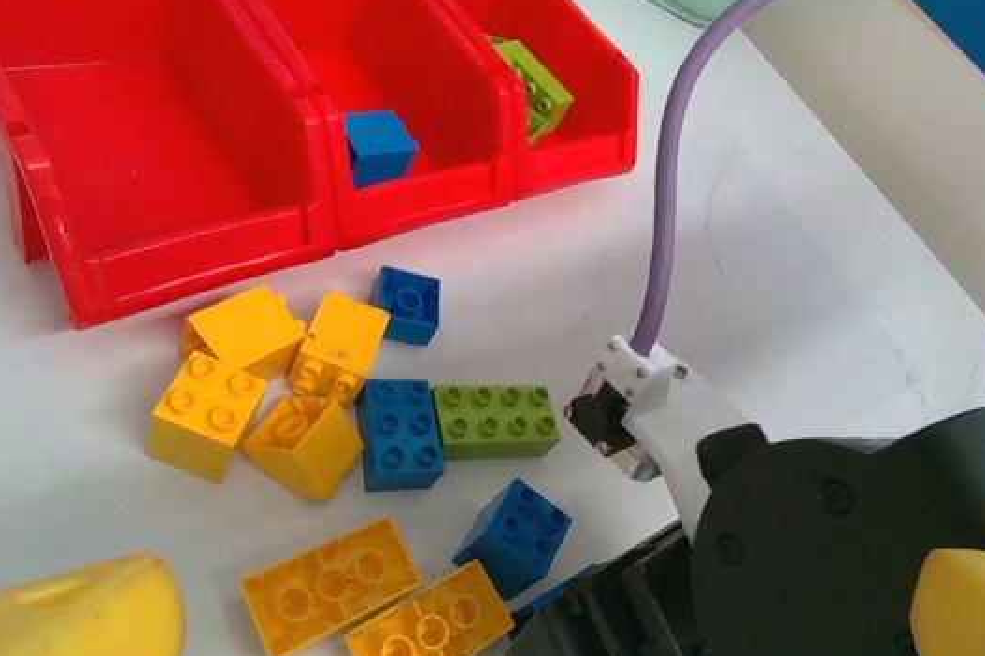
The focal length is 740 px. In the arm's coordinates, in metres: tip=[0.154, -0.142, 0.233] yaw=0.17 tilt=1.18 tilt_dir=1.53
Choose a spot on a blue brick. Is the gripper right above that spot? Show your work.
Blue brick: pixel (399, 434)
Where the gripper would land: below the image
Error right in the image ≈ 0.029 m
Error up in the image ≈ 0.134 m
Image right, in the arm's axes = (cos(yaw), sin(yaw)) = (cos(0.17), sin(0.17)) = (0.986, 0.169)
Image up, in the arm's axes = (-sin(yaw), cos(yaw)) = (-0.169, 0.986)
Move = error right * image right + error up * image up = 0.029 * (0.986, 0.169) + 0.134 * (-0.169, 0.986) = (0.006, 0.137) m
Target = tip + move = (0.154, -0.142) + (0.006, 0.137) = (0.160, -0.005) m
Distance to move = sqrt(0.006^2 + 0.137^2) = 0.137 m
Lined up (within 0.02 m)? 0.137 >= 0.02, so no
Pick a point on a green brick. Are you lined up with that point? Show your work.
Green brick: pixel (498, 417)
Where the gripper would land: below the image
Error right in the image ≈ 0.077 m
Error up in the image ≈ 0.156 m
Image right, in the arm's axes = (cos(yaw), sin(yaw)) = (cos(0.17), sin(0.17)) = (0.986, 0.169)
Image up, in the arm's axes = (-sin(yaw), cos(yaw)) = (-0.169, 0.986)
Move = error right * image right + error up * image up = 0.077 * (0.986, 0.169) + 0.156 * (-0.169, 0.986) = (0.050, 0.167) m
Target = tip + move = (0.154, -0.142) + (0.050, 0.167) = (0.204, 0.025) m
Distance to move = sqrt(0.050^2 + 0.167^2) = 0.174 m
Lined up (within 0.02 m)? 0.174 >= 0.02, so no
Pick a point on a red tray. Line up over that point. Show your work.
Red tray: pixel (124, 271)
Where the gripper would land: below the image
Error right in the image ≈ -0.096 m
Error up in the image ≈ 0.168 m
Image right, in the arm's axes = (cos(yaw), sin(yaw)) = (cos(0.17), sin(0.17)) = (0.986, 0.169)
Image up, in the arm's axes = (-sin(yaw), cos(yaw)) = (-0.169, 0.986)
Move = error right * image right + error up * image up = -0.096 * (0.986, 0.169) + 0.168 * (-0.169, 0.986) = (-0.123, 0.149) m
Target = tip + move = (0.154, -0.142) + (-0.123, 0.149) = (0.031, 0.007) m
Distance to move = sqrt((-0.123)^2 + 0.149^2) = 0.193 m
Already lined up (within 0.02 m)? 0.193 >= 0.02, so no
